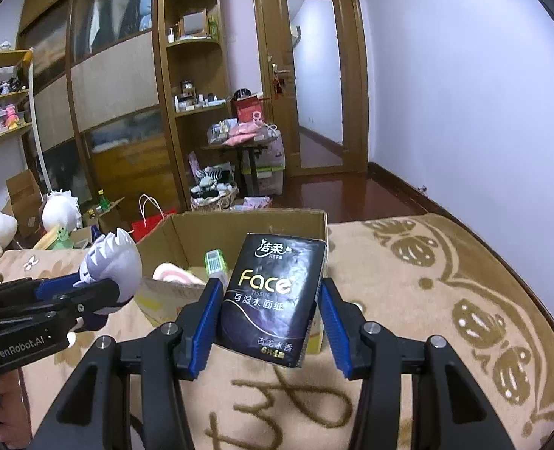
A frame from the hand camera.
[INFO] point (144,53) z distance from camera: 89.4 centimetres
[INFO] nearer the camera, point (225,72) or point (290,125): point (225,72)
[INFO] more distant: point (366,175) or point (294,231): point (366,175)
